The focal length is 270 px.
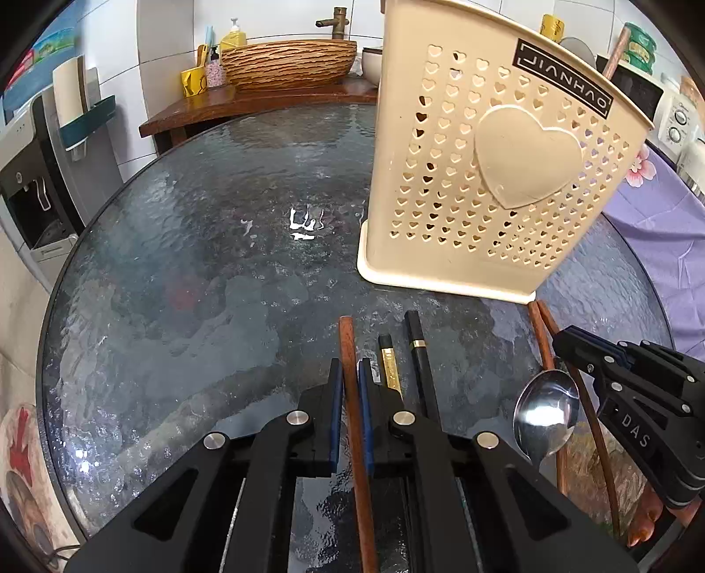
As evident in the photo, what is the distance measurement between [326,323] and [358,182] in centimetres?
15.9

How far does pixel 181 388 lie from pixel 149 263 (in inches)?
4.42

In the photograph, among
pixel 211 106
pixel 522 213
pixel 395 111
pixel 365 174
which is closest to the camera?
pixel 395 111

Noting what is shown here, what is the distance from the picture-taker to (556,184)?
0.305 feet

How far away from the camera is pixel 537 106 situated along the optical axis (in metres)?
0.067

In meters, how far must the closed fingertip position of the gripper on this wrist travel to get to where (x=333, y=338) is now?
0.022

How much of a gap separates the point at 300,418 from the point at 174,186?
290 millimetres

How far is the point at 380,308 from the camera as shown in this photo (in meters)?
0.160

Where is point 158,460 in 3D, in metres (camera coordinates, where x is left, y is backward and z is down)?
(0.099, -0.092, 0.084)

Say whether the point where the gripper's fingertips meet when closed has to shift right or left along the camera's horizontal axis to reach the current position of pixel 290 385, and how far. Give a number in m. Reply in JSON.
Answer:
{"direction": "left", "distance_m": 0.031}

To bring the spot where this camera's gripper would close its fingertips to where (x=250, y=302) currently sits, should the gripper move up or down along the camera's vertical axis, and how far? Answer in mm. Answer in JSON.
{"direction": "up", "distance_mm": 31}

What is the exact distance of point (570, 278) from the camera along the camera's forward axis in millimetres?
196

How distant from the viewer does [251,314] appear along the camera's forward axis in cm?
15.0

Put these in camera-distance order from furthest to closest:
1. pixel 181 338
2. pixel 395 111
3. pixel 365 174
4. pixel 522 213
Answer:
pixel 365 174, pixel 181 338, pixel 522 213, pixel 395 111

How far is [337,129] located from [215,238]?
0.890 feet

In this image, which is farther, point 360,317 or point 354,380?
point 360,317

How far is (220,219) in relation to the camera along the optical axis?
201mm

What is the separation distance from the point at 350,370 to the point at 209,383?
0.075 m

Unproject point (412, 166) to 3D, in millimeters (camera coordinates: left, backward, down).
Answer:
(-26, -105, -56)

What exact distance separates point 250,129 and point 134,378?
1.250ft

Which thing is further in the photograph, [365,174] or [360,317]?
[365,174]

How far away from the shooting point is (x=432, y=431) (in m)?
0.072

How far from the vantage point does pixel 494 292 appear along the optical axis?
165mm

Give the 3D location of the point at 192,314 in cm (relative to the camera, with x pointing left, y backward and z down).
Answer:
(9.9, -14.6, 1.1)

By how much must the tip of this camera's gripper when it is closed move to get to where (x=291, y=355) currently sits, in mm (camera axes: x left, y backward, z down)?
(32, -7, -4)

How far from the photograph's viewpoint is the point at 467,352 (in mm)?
146

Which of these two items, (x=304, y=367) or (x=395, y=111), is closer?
(x=395, y=111)
